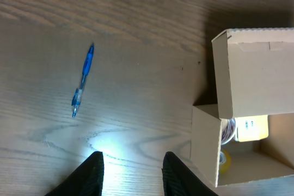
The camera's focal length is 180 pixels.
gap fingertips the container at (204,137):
30 cm
